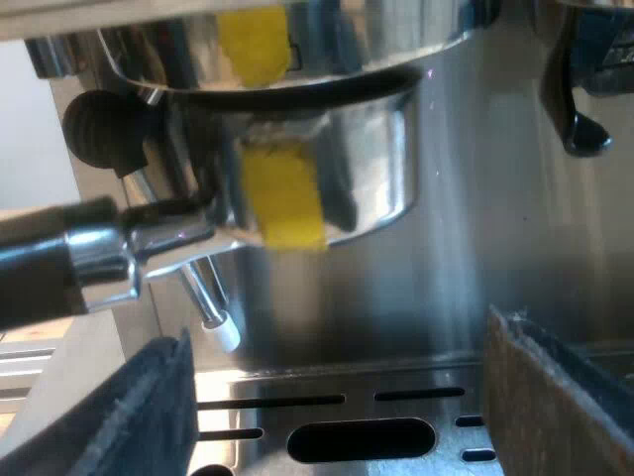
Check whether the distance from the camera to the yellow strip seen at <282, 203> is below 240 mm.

Yes

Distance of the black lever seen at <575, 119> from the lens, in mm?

About 142 mm

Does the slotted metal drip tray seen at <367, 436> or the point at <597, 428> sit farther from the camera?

The slotted metal drip tray seen at <367, 436>

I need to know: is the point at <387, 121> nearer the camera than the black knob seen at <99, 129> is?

Yes

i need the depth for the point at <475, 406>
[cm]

About 23.3 cm

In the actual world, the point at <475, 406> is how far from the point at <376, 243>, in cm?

About 7.3 cm

